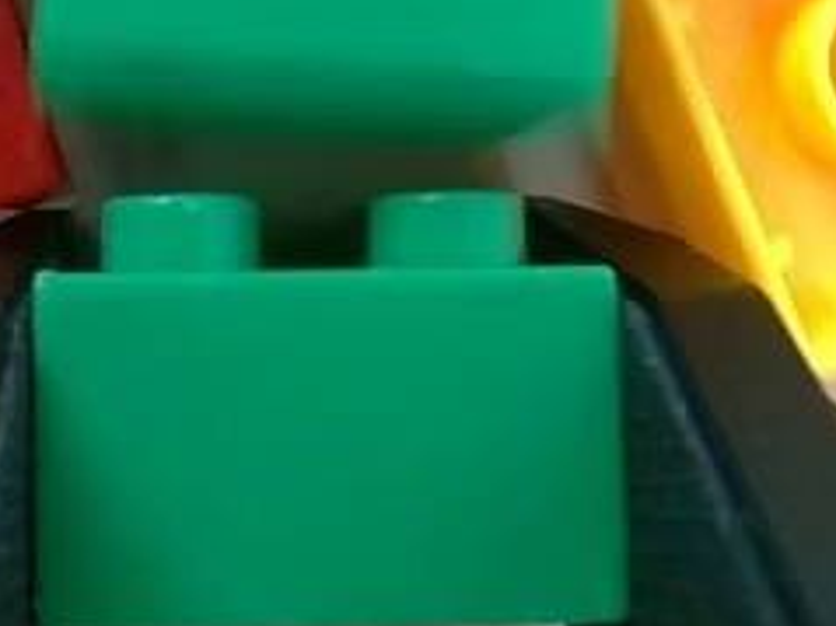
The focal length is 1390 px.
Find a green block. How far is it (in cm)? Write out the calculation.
Position in the image: (372, 445)
Edge pixels: (35, 417), (616, 411)
Span in the image = √((616 - 35)² + (417 - 411)²) = 581 px
Real span ≈ 3.2 cm
Depth = focal length · real span / span in the image = 1390 · 3.2 / 581 = 7.7 cm
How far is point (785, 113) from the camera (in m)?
0.093
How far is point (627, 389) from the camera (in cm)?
7.6
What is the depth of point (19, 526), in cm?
7.2
